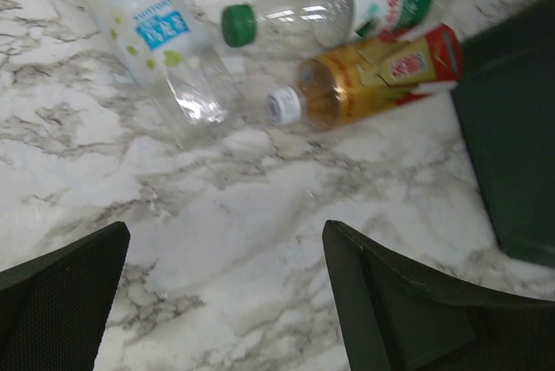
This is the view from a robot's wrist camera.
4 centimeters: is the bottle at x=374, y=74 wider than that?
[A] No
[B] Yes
B
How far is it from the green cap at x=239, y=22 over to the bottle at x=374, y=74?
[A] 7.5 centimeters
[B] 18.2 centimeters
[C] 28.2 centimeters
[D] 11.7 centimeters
D
